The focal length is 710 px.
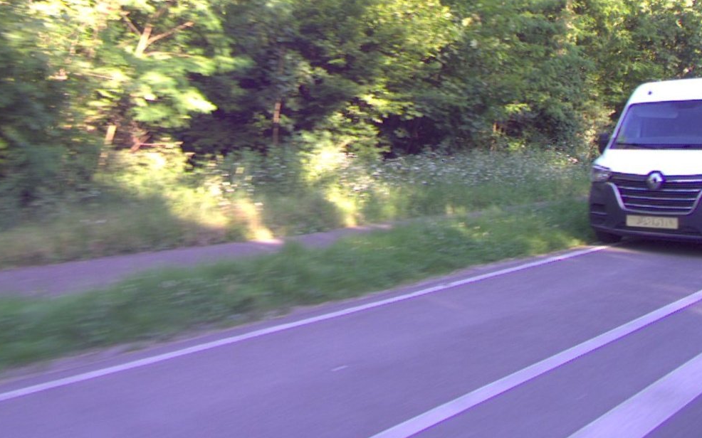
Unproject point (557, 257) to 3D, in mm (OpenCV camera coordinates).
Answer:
(2437, 416, 9382)

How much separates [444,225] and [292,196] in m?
3.47

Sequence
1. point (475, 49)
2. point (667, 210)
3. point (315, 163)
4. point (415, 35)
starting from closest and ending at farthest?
point (667, 210), point (315, 163), point (415, 35), point (475, 49)

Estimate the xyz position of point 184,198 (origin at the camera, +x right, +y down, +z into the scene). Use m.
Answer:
(-2.45, -0.27, 10.28)

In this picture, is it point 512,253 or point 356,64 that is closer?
point 512,253

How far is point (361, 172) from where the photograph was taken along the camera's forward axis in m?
14.4

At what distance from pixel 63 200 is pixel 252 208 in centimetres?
298

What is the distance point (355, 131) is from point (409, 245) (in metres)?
8.42

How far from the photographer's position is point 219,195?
1215 cm

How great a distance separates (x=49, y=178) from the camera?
10.4m

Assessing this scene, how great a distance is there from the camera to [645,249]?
10.3 m

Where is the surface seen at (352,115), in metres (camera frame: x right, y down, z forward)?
(0.02, -2.29, 16.45)

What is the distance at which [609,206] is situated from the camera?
10.8m

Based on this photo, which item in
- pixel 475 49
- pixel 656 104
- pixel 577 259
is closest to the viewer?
pixel 577 259

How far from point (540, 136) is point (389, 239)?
51.4 feet

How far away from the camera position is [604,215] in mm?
10852

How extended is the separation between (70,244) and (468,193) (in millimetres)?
9640

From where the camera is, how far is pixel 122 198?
10093mm

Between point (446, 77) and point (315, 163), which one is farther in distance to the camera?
point (446, 77)

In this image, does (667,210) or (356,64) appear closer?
(667,210)

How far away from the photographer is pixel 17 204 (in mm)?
10278

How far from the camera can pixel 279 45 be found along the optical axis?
50.2 feet

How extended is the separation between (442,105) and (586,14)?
34.4 feet
